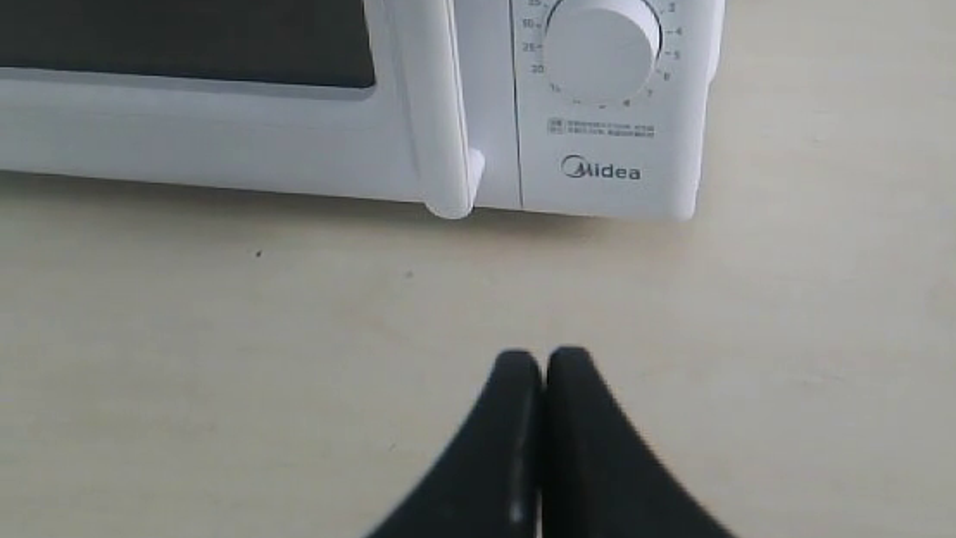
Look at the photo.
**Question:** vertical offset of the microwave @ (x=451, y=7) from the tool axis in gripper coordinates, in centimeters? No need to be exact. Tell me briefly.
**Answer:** Go 2 centimeters up.

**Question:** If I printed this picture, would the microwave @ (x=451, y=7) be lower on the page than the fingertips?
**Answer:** No.

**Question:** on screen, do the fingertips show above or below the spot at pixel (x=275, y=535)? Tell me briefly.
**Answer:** The fingertips appear above the spot at pixel (x=275, y=535) in the picture.

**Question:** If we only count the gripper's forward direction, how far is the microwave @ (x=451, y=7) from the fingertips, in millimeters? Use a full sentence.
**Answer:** For the fingertips to be even with the microwave @ (x=451, y=7), the arm must advance 220 millimeters.

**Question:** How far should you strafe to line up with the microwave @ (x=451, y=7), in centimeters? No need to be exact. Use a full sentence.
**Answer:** The left-right offset of the microwave @ (x=451, y=7) with respect to the end effector is 3 centimeters to the left.

